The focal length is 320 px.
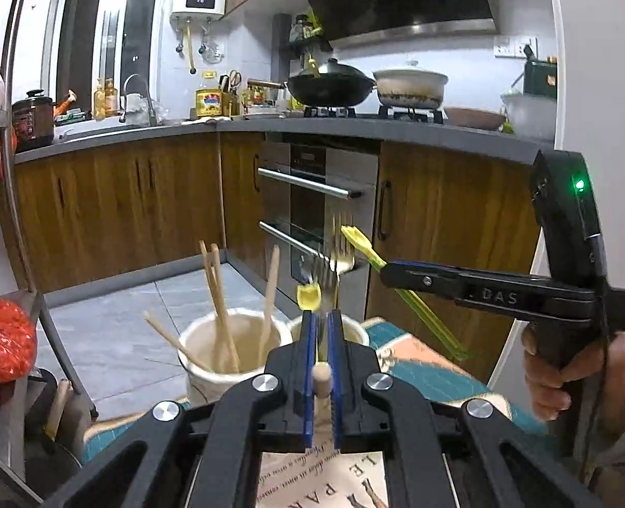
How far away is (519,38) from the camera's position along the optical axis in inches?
28.51

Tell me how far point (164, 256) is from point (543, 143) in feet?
5.33

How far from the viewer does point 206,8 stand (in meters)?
1.45

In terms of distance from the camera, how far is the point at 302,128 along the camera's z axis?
0.90 metres

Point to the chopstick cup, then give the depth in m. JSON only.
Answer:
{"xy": [232, 350], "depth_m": 0.247}

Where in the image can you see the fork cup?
[353,329]

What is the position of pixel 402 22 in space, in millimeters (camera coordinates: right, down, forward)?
(363, -940, 1007)

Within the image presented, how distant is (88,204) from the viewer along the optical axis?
1192 mm

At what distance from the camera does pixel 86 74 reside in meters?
1.39

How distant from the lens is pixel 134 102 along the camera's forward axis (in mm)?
1534

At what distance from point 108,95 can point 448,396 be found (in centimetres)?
214.8

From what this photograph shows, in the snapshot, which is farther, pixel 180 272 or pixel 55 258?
pixel 180 272

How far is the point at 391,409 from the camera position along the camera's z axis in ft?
0.23

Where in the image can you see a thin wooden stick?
(322, 389)

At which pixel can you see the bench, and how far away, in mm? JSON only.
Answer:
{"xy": [436, 386], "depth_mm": 337}

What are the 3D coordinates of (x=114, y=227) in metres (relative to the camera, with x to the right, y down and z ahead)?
(-0.953, -0.119, 1.308)

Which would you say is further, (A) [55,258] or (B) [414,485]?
(A) [55,258]

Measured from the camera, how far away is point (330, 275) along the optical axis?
31.6 centimetres

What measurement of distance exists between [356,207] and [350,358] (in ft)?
2.49

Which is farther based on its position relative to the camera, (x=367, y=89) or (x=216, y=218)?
(x=216, y=218)

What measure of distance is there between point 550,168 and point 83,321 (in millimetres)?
1618
